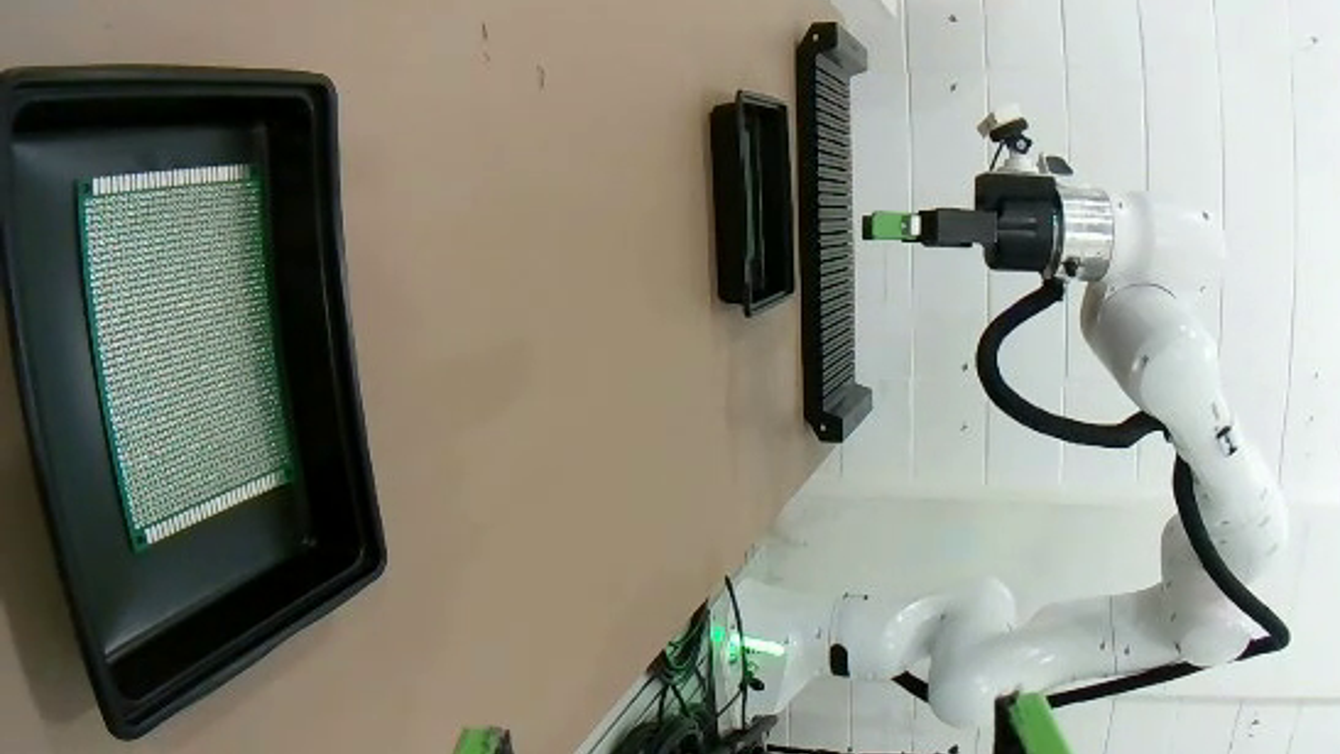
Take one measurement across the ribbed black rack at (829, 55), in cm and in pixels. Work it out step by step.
Real size ≈ 47.6 cm
Opposite edges: (830, 23), (836, 441)
Size in the image = √((836 - 830)² + (441 - 23)²) = 418 px
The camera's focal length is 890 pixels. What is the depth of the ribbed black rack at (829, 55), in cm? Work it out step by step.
Depth = focal length · real size / size in the image = 890 · 47.6 / 418 = 101.3 cm
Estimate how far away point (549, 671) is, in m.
0.50
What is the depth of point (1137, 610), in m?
0.94
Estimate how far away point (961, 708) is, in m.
1.06
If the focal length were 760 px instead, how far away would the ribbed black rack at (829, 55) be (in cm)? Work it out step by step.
Depth = focal length · real size / size in the image = 760 · 47.6 / 418 = 86.5 cm
